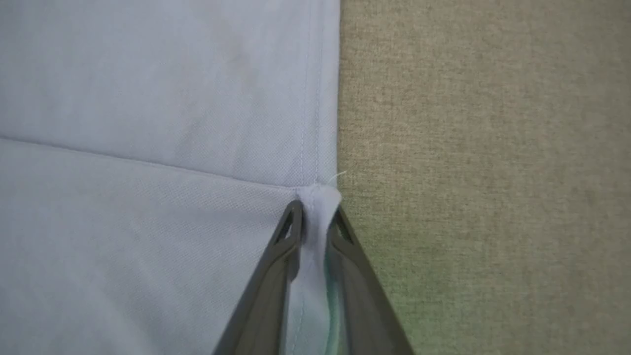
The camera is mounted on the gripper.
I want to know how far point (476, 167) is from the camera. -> About 11.8 centimetres.
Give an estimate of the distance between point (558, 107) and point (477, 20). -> About 6.6 centimetres.
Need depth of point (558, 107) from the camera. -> About 12.8 centimetres.
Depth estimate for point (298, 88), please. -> About 11.6 centimetres.
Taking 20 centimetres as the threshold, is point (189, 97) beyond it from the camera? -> No.
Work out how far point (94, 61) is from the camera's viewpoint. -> About 11.3 centimetres.
